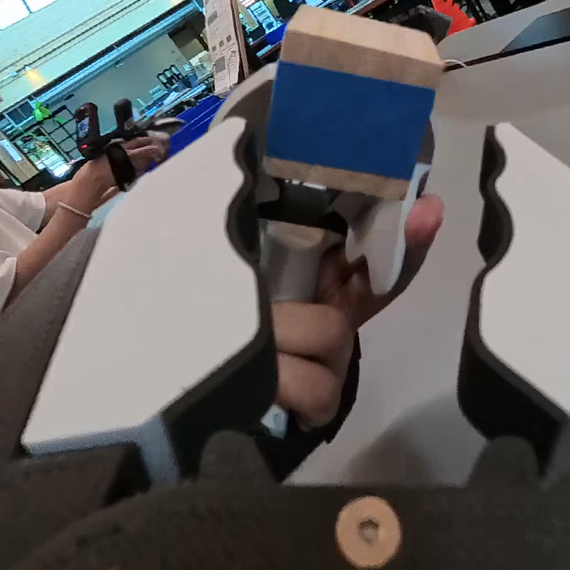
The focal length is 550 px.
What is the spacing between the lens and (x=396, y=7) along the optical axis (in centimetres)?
262.6

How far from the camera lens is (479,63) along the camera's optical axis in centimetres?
69.4

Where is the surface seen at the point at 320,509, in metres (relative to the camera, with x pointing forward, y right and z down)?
(0.059, 0.004, 0.020)

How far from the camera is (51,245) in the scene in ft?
3.64

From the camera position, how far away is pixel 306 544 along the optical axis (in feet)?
0.19

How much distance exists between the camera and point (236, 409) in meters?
0.08

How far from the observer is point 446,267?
375mm

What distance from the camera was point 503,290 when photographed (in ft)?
0.26

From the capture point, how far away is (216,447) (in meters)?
0.07

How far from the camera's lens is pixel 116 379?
3.02 inches
